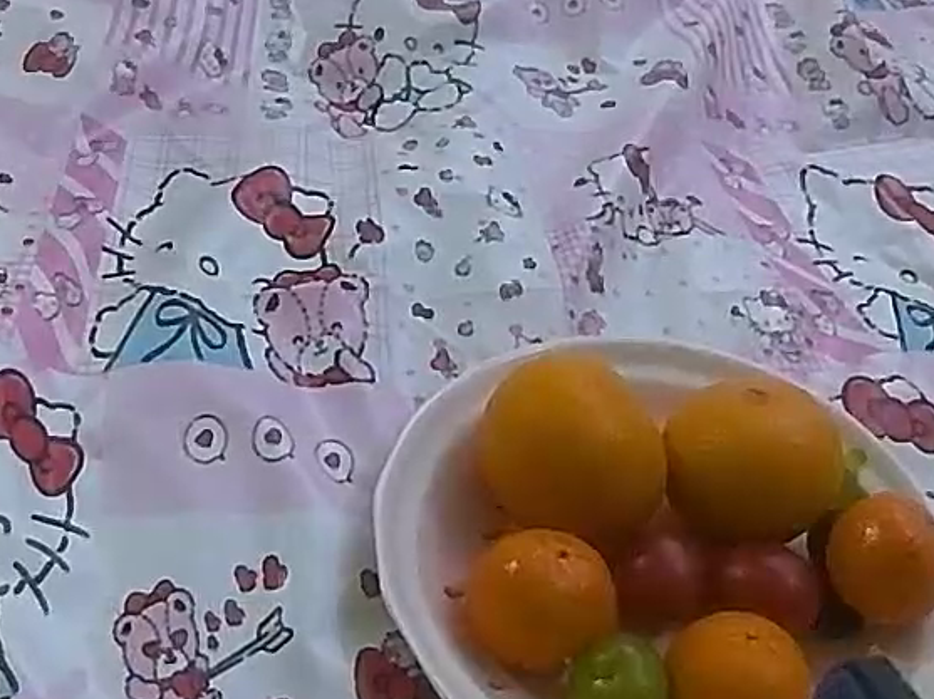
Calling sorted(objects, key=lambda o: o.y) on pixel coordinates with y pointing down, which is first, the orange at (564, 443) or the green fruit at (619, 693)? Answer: the orange
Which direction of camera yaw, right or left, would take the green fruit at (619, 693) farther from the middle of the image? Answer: left
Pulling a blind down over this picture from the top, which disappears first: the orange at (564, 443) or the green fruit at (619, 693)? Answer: the orange
